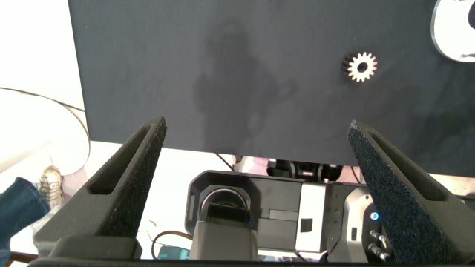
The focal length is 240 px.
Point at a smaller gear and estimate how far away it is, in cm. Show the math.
Position in the image: (360, 63)
Endpoints: (347, 72), (376, 62)
Apparent size = √((376 - 347)² + (72 - 62)²) = 31 px
Physical size ≈ 4.2 cm
Depth = focal length × physical size / apparent size = 240 × 4.2 / 31 = 32.5 cm
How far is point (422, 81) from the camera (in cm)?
38.0
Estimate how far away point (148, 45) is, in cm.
35.8
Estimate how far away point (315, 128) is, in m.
0.41
